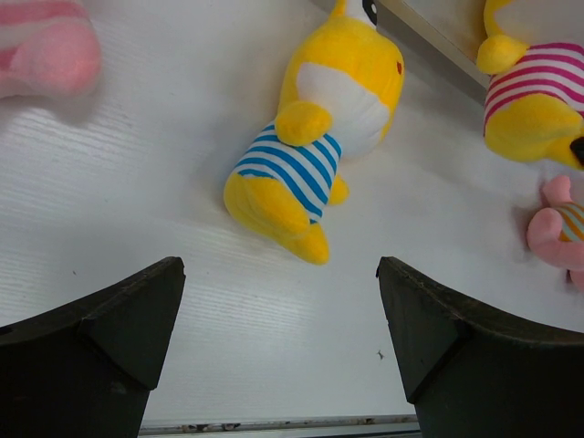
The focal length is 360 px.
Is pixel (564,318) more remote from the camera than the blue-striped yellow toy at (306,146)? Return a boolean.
True
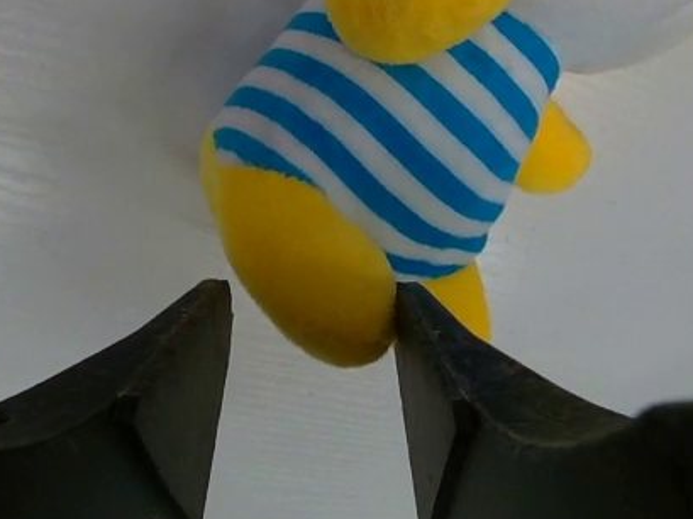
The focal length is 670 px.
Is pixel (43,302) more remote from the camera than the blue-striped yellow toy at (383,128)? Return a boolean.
True
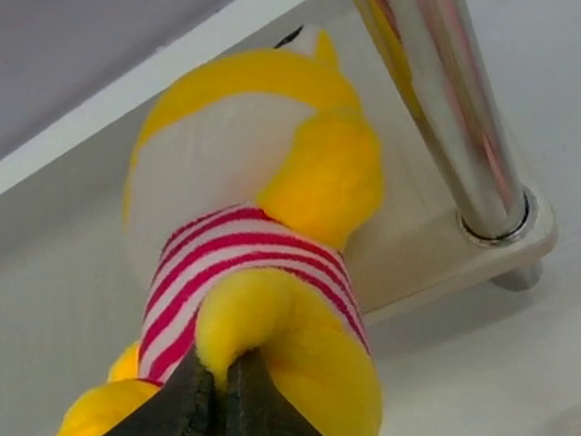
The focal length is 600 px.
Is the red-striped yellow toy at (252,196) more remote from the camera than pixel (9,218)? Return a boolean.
False
